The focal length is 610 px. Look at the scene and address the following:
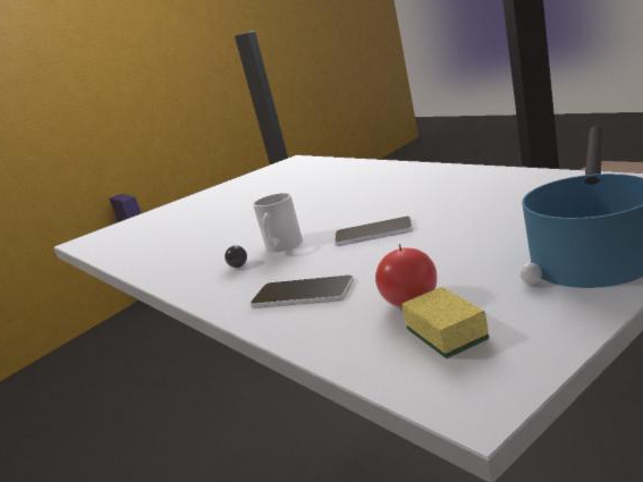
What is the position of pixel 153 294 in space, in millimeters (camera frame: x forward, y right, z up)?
(1079, -287, -92)

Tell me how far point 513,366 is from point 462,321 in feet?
0.245

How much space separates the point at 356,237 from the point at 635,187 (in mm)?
467

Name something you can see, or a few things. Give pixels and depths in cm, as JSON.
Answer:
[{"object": "ball", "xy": [236, 256], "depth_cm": 108.1}, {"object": "mug", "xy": [278, 222], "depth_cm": 111.1}, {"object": "pot", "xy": [593, 239], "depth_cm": 70.8}, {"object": "sponge", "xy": [446, 321], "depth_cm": 67.3}]

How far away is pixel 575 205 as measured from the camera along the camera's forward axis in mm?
859

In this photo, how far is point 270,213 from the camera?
1.101m

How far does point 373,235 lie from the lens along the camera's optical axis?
107.2 cm

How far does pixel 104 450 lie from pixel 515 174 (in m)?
1.818

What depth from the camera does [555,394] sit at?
56.9 cm

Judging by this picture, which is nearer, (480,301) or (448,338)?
(448,338)

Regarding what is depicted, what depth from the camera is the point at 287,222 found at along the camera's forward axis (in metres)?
1.117

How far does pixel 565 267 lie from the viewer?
2.436ft

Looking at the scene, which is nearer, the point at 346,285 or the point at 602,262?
the point at 602,262

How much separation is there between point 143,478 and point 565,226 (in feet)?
5.933

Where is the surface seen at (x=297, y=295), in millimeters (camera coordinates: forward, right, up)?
(909, -35, -81)

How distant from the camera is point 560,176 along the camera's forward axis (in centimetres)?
115.6

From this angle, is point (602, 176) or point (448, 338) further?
point (602, 176)

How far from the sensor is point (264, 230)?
108.0 centimetres
